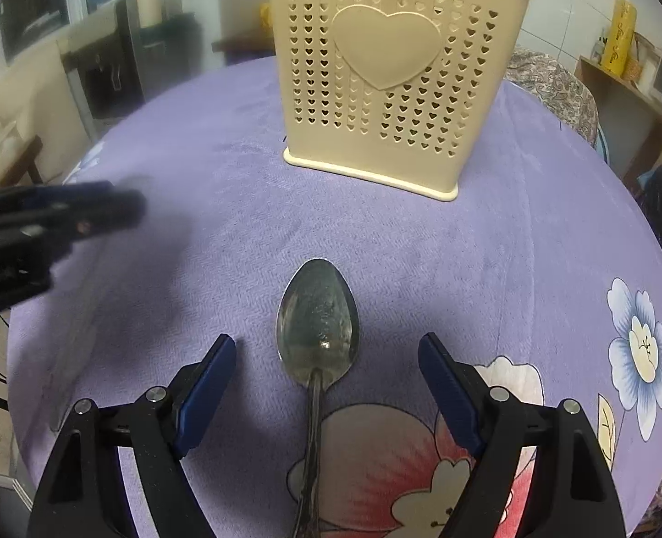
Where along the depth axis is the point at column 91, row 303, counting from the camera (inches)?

about 5.0 in

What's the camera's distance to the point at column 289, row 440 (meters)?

about 0.102 m

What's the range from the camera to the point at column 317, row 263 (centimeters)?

about 12.8 cm

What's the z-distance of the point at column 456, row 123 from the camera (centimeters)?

about 13.5 cm

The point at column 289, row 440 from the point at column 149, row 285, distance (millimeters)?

about 112 mm

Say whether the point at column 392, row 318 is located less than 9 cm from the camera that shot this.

no

